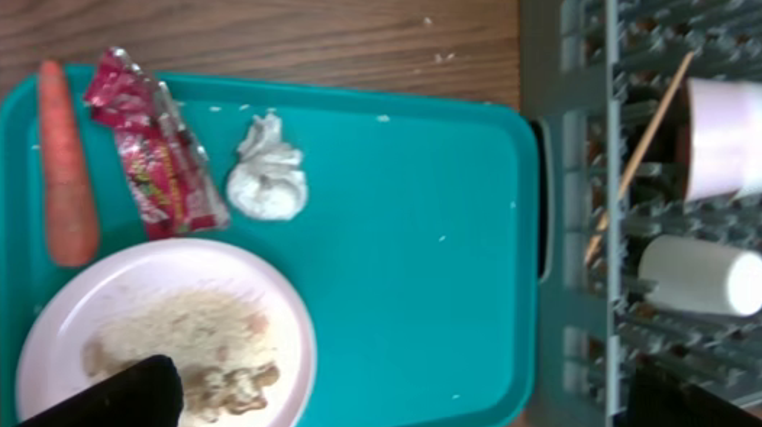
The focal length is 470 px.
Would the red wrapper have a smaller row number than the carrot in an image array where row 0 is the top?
yes
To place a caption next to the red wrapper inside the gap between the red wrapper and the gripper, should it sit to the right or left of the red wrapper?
right
